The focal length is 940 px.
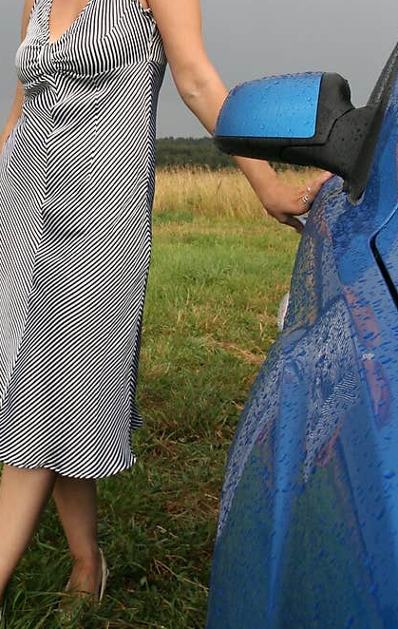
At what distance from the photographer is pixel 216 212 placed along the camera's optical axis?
1551 cm

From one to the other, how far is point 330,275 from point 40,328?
95 centimetres

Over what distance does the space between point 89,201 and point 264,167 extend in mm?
414

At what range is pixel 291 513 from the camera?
99cm

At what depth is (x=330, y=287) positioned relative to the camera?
1.37 meters

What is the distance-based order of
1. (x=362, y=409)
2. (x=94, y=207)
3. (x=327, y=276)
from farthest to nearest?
(x=94, y=207) → (x=327, y=276) → (x=362, y=409)

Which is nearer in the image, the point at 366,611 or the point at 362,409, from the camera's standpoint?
the point at 366,611

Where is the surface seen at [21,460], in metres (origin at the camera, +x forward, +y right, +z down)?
(2.16, -0.41, 0.33)

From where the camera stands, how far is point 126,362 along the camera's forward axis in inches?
87.8

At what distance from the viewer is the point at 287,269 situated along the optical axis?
848 cm

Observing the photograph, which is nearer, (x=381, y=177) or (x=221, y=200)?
(x=381, y=177)

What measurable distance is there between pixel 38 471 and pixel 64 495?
0.17 m

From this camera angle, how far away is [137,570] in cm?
262

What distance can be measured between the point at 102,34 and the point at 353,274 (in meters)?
1.13

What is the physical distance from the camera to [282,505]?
1014 mm

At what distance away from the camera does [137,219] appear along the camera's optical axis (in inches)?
86.5

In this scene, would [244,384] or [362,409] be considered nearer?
[362,409]

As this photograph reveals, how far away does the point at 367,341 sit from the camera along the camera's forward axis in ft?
3.39

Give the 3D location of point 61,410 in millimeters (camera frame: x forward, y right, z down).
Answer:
(2157, -316, 218)

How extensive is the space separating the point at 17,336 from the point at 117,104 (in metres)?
0.59

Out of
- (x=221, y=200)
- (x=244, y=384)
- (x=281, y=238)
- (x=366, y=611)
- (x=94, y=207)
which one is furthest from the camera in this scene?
(x=221, y=200)

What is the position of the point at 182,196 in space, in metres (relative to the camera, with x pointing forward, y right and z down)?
(16.09, -0.28, -2.05)

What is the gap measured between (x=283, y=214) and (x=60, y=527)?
1.23 m
